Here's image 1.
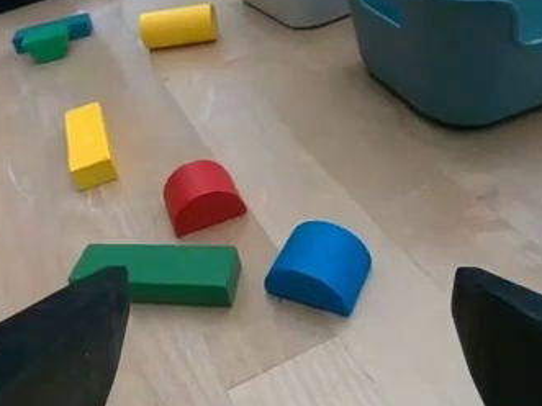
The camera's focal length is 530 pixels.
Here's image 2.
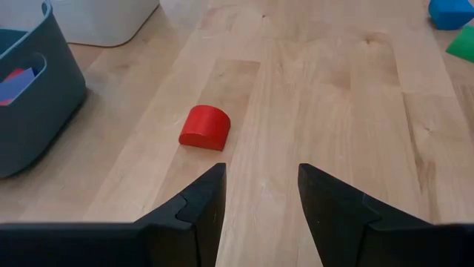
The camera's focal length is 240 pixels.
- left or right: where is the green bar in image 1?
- left
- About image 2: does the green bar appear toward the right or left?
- right
